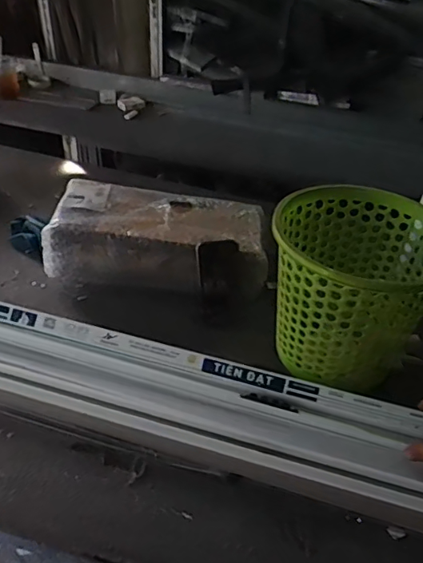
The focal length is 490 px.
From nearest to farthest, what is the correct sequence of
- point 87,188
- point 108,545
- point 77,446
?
point 108,545
point 77,446
point 87,188

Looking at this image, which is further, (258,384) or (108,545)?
(258,384)

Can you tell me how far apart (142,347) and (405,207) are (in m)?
0.453

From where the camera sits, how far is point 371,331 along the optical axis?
2.093ft

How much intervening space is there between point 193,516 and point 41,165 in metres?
1.109

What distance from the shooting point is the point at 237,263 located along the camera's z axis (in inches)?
33.85

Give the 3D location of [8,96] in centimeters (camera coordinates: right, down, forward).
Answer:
(-88.5, -80.8, 219.9)

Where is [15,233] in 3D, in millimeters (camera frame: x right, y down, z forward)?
(-406, -99, 1039)

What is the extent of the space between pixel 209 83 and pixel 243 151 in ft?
1.258

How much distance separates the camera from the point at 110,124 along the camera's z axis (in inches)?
82.42

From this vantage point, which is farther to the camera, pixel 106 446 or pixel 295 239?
pixel 295 239

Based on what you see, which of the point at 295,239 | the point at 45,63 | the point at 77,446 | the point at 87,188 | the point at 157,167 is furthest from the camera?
the point at 45,63

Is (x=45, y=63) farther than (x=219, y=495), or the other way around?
(x=45, y=63)

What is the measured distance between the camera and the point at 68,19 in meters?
2.295

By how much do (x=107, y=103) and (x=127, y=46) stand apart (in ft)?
0.987

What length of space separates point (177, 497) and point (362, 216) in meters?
0.507

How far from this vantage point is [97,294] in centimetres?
93.6

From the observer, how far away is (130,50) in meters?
2.245

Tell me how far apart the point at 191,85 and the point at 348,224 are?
1.657 metres

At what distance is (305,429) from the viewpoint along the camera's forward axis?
66.5cm

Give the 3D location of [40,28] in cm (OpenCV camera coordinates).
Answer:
(-79.8, -118.3, 235.7)

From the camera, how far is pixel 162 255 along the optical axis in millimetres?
883

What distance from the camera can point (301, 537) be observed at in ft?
1.911
